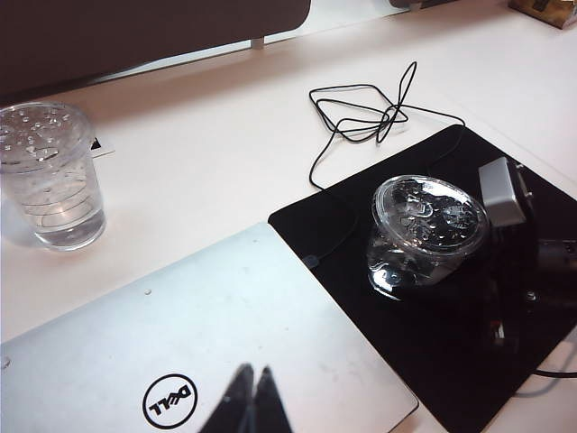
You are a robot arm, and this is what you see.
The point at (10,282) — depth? 39 centimetres
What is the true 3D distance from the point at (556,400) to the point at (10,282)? 51 centimetres
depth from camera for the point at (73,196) 37 centimetres
